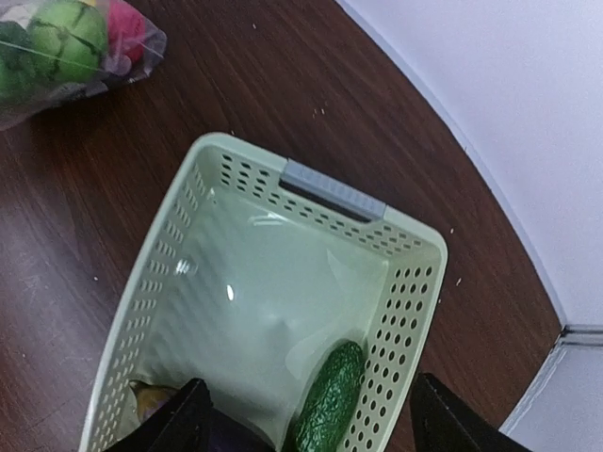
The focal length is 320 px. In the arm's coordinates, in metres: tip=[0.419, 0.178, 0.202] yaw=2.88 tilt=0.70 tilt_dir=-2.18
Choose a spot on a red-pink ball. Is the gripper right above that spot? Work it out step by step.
Red-pink ball: pixel (126, 23)
Where the gripper would land: (253, 335)
Error right in the image ≈ -0.145 m
Error up in the image ≈ 0.279 m
Image right, in the arm's axes = (cos(yaw), sin(yaw)) = (cos(2.88), sin(2.88)) = (-0.966, 0.259)
Image up, in the arm's axes = (-sin(yaw), cos(yaw)) = (-0.259, -0.966)
Move = error right × image right + error up × image up = -0.145 × (-0.966, 0.259) + 0.279 × (-0.259, -0.966) = (0.068, -0.307) m
Target = tip + move = (0.419, 0.178) + (0.068, -0.307) = (0.487, -0.129) m
Length of the move = √(0.068² + (-0.307)²) = 0.314 m
Lined up (within 0.02 m)? 0.314 ≥ 0.02, so no
